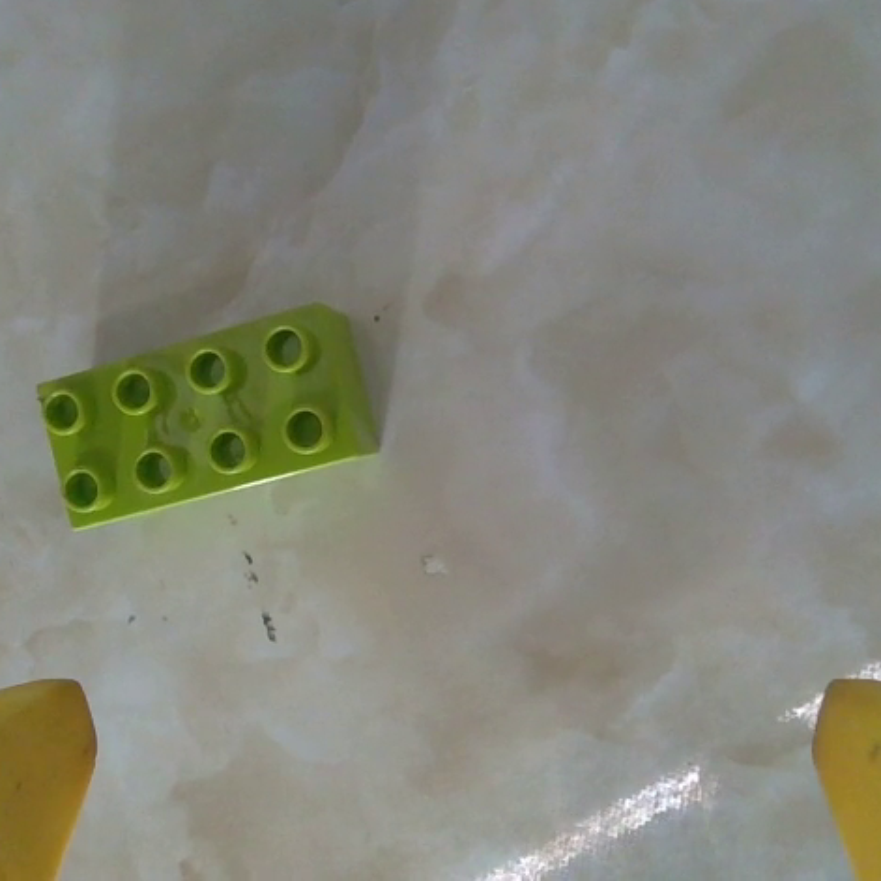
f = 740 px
Which way, and how far, should the hand shift sideways to be centered on the lime brick at x=208, y=440, in cm?
Answer: 4.8 cm to the left
how much further does the gripper need to advance to be level with the lime brick at x=208, y=440
[cm]
Answer: ~6.1 cm
